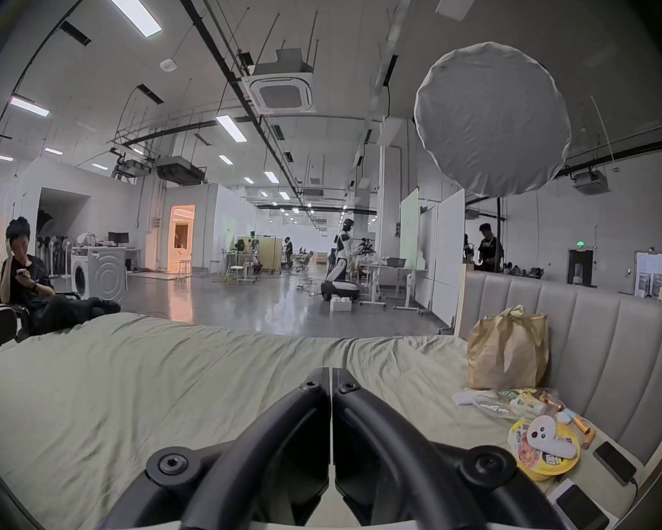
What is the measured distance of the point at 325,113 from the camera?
17.926ft

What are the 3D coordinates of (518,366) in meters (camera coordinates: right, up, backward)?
(0.544, -0.289, -0.466)

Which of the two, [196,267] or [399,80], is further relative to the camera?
[196,267]

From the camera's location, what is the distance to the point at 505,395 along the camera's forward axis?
17.70 inches

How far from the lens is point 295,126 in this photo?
237.86 inches

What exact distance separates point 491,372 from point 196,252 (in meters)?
7.522

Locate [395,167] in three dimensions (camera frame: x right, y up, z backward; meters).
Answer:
(1.802, 2.757, -5.868)

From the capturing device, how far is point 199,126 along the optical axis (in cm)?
409.7

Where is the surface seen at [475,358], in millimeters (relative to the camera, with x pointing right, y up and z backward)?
(465, -295, -591)

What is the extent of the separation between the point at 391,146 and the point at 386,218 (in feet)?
7.183

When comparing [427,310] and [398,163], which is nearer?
[427,310]

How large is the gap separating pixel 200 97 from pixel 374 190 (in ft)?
19.033

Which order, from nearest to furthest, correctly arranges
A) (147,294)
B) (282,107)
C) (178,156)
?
(282,107), (147,294), (178,156)

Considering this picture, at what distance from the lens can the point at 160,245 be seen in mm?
6169

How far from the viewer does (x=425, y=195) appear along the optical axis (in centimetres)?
613.1

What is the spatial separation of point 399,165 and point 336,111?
2.317 meters

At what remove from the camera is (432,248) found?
3.531 meters

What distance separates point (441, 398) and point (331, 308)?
10.004 ft

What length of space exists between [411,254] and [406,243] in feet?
1.286

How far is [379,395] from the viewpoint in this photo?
570mm

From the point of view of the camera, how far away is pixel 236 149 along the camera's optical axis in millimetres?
6455

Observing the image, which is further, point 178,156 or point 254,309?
point 178,156

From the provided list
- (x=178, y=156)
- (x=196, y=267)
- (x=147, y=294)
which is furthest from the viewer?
(x=196, y=267)
